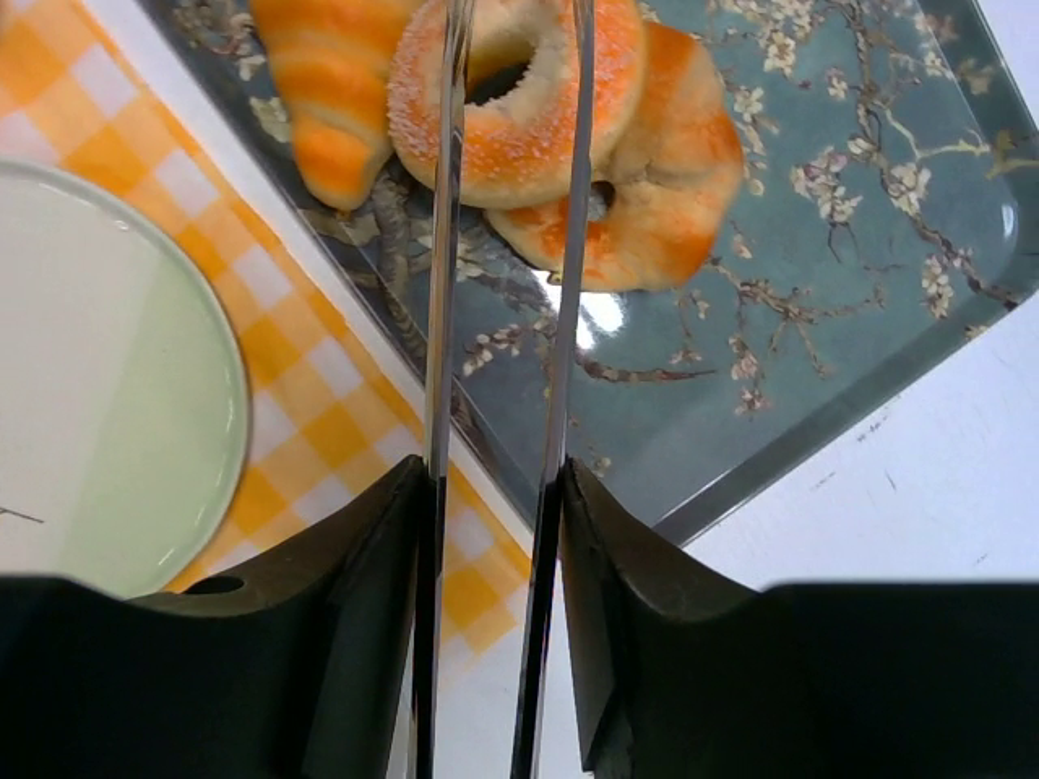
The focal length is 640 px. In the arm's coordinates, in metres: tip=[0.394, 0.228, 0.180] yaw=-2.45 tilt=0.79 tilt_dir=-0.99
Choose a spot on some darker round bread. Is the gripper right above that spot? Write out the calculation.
Darker round bread: pixel (664, 195)
Going straight down, the gripper lands at: (468, 399)
Error right in the picture: about 0.081 m
Error up in the picture: about 0.090 m
Picture right, in the arm's axes = (cos(yaw), sin(yaw)) = (cos(-2.45), sin(-2.45)) = (-0.770, -0.638)
Picture up, in the arm's axes = (-sin(yaw), cos(yaw)) = (0.638, -0.770)
Move = error right * picture right + error up * picture up = 0.081 * (-0.770, -0.638) + 0.090 * (0.638, -0.770) = (-0.005, -0.121) m
New position = tip + move = (0.394, 0.228) + (-0.005, -0.121) = (0.389, 0.107) m
Length of the move = sqrt((-0.005)^2 + (-0.121)^2) = 0.121 m
Lined up (within 0.02 m)? 0.121 >= 0.02, so no
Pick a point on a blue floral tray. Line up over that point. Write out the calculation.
Blue floral tray: pixel (844, 210)
Going straight down, the gripper lands at: (468, 399)
Error right in the picture: about 0.184 m
Error up in the picture: about 0.094 m
Picture right, in the arm's axes = (cos(yaw), sin(yaw)) = (cos(-2.45), sin(-2.45)) = (-0.770, -0.638)
Picture up, in the arm's axes = (-sin(yaw), cos(yaw)) = (0.638, -0.770)
Move = error right * picture right + error up * picture up = 0.184 * (-0.770, -0.638) + 0.094 * (0.638, -0.770) = (-0.082, -0.190) m
New position = tip + move = (0.394, 0.228) + (-0.082, -0.190) = (0.312, 0.038) m
Length of the move = sqrt((-0.082)^2 + (-0.190)^2) = 0.207 m
Lined up before the move (within 0.02 m)? 0.207 >= 0.02, so no
